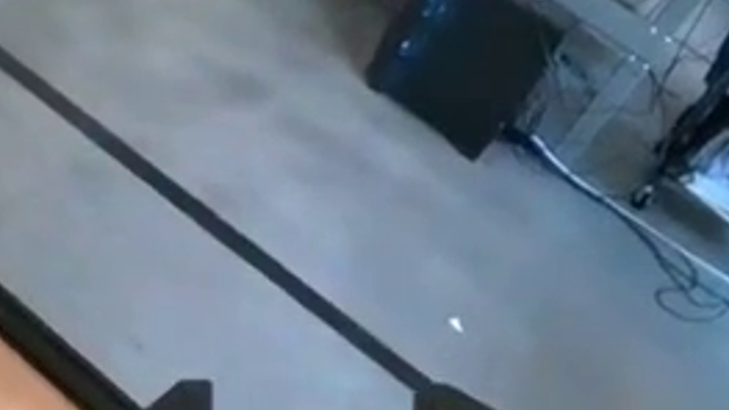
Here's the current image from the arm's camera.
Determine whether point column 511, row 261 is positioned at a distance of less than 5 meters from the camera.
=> yes
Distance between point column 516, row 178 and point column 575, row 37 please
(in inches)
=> 18.6 inches
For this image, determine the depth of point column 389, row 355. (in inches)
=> 82.1 inches
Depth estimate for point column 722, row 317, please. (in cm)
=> 298.5 centimeters
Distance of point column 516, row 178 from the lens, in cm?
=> 304.0 centimeters
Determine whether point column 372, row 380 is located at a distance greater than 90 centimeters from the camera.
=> yes
